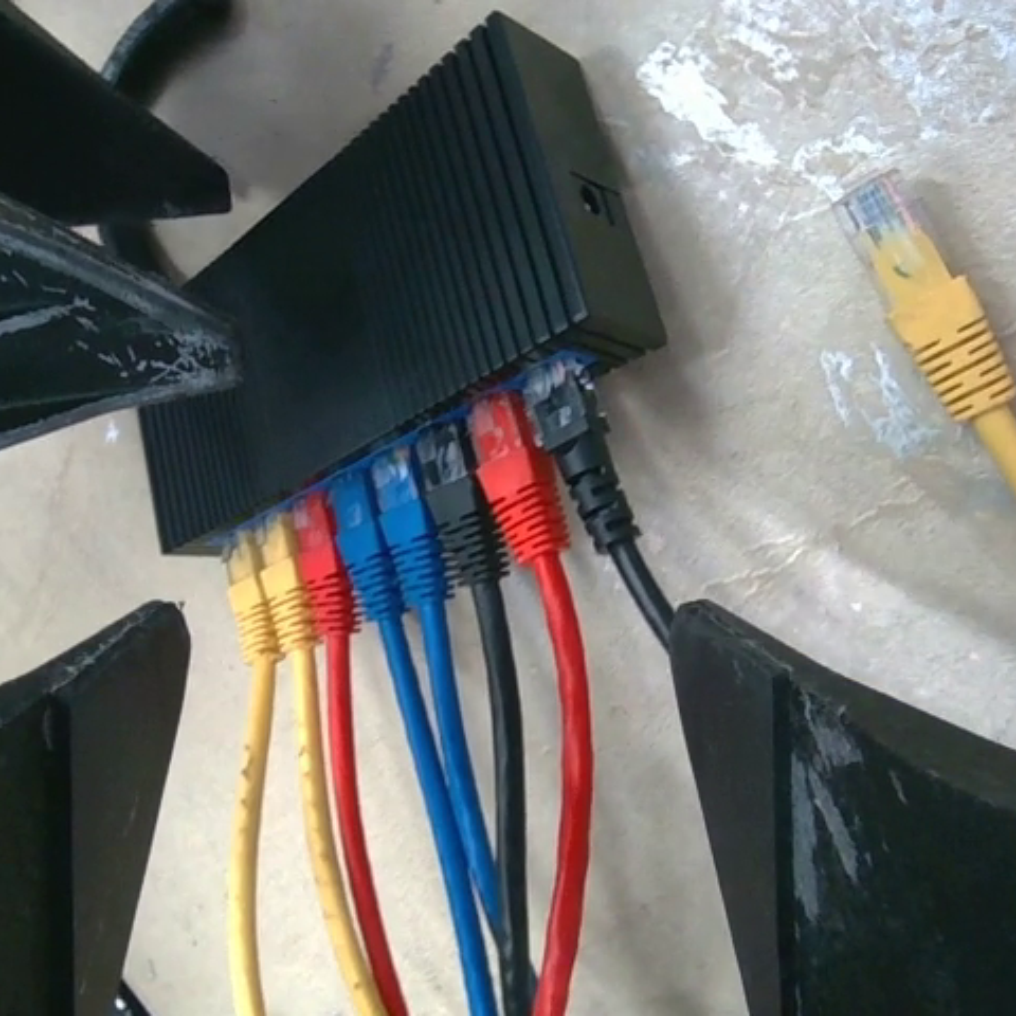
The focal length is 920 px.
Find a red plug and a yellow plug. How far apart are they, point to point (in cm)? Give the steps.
Red plug: at (517, 477), depth ≈ 17.9 cm
Yellow plug: at (934, 307), depth ≈ 15.1 cm
Offset across the image ≈ 7.2 cm
Depth offset = 17.9 - 15.1 = 2.8 cm
Distance = √(offset across the image² + depth offset²) = √(7.2² + 2.8²) = 7.7 cm
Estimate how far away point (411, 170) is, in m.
0.18
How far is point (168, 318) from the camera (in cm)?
17.5
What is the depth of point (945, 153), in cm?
15.6
